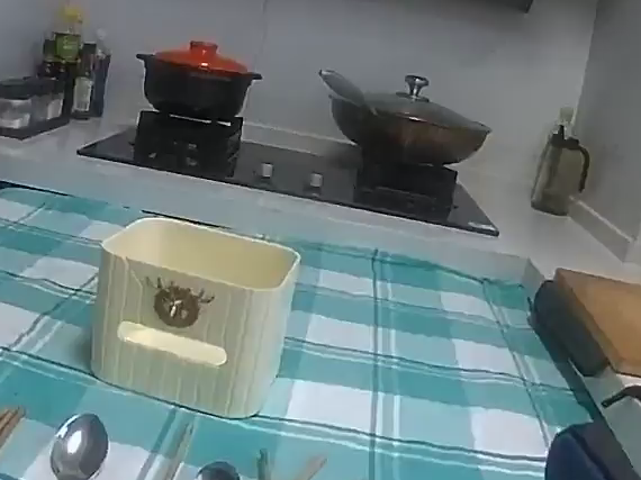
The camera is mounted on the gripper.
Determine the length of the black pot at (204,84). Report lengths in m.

0.209 meters

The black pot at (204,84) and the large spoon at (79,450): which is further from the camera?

The black pot

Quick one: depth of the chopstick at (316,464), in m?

0.520 meters

